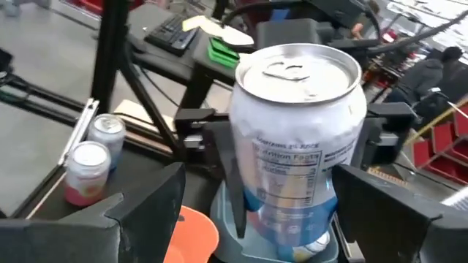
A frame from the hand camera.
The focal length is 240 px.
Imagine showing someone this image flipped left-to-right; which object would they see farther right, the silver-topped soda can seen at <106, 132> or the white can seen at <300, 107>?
the silver-topped soda can
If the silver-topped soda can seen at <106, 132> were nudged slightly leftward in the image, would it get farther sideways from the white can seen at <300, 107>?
yes
